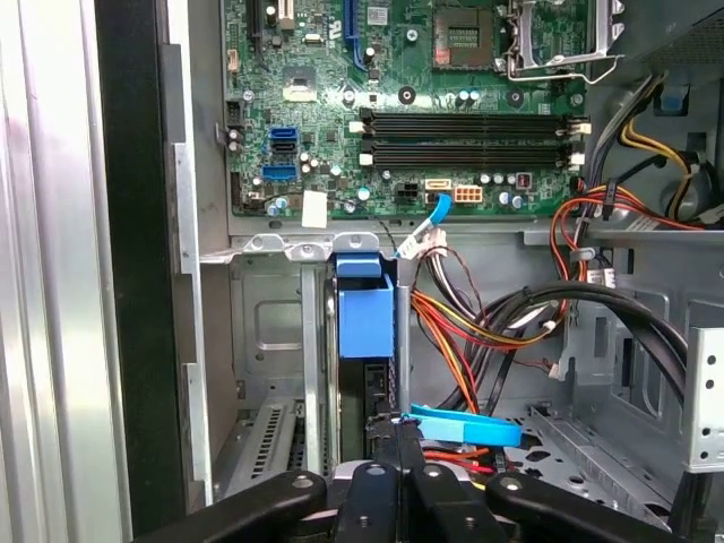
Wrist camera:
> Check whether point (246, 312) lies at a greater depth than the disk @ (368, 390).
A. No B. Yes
B
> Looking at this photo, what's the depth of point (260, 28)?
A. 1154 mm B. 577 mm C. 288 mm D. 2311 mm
C
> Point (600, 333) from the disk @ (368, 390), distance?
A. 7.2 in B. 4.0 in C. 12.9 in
A
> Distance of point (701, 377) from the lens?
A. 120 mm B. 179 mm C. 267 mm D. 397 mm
B
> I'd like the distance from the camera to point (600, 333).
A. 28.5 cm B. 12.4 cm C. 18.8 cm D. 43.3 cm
A
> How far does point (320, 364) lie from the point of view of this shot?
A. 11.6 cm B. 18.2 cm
B
